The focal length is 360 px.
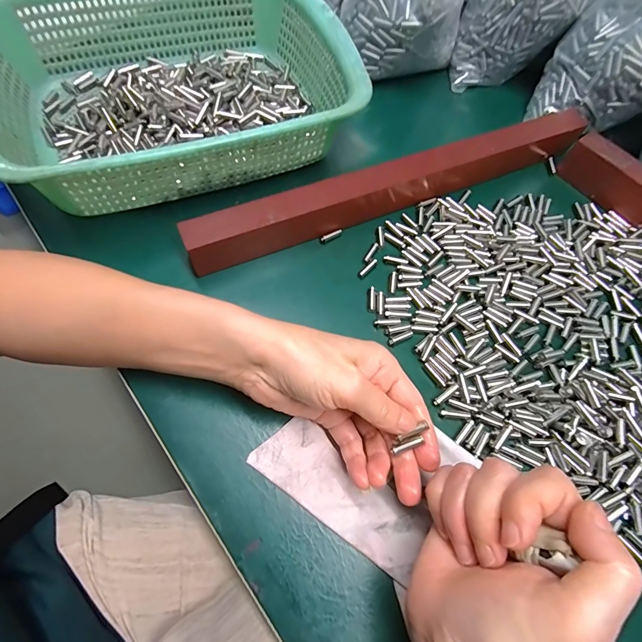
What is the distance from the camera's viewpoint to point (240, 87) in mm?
334

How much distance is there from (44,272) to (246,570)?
219mm

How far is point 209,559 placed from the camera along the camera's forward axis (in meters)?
0.331

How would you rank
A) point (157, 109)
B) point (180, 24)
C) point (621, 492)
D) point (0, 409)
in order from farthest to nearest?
point (0, 409)
point (180, 24)
point (157, 109)
point (621, 492)

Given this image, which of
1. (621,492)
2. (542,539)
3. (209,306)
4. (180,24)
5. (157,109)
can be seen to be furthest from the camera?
(180,24)

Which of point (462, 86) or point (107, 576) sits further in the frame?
point (462, 86)

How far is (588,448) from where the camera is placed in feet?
0.805

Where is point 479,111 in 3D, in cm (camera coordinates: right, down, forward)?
(20.1, -26.7, 46.0)

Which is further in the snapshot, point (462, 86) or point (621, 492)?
point (462, 86)

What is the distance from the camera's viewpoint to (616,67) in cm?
33.3

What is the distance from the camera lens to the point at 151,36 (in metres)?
0.359

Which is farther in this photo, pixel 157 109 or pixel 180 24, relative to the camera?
pixel 180 24

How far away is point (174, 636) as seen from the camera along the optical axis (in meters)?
0.287

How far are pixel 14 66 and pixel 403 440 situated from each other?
1.464ft

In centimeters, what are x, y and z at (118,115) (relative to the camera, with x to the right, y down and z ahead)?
(-18.0, -18.2, 32.0)

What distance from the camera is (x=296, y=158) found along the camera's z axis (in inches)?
12.75

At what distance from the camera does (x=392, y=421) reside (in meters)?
0.206

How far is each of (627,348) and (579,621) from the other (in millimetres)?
239

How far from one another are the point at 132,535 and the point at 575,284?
46.2 cm

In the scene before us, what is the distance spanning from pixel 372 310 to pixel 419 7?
300 mm

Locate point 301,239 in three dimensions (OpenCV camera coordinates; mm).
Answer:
(-17, -70, 312)

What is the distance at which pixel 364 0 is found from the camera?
35.6 centimetres

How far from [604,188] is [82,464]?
2.170 ft
